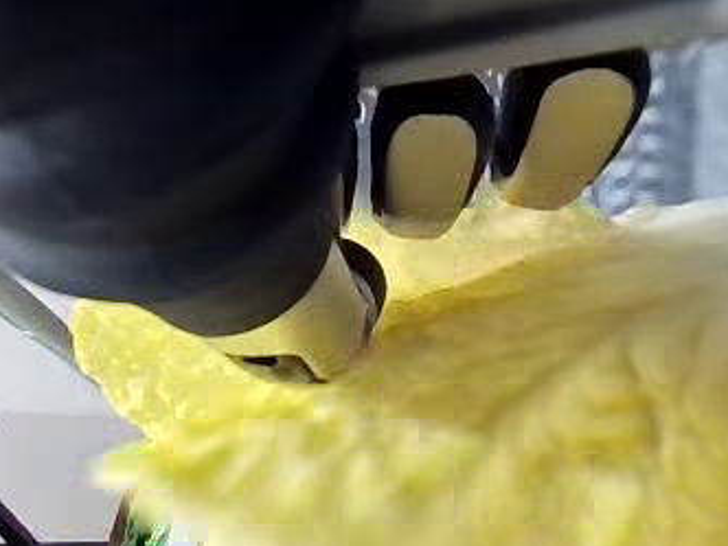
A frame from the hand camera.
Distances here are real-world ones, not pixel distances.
point-to-point distance point (715, 422)–point (290, 251):
11 cm
point-to-point distance point (347, 213)–point (485, 106):
3 cm
point-to-point distance point (522, 395)–point (369, 498):
4 cm
which farther point (347, 213) vs point (522, 395):
Point (522, 395)
measured depth of point (290, 251):
8 cm
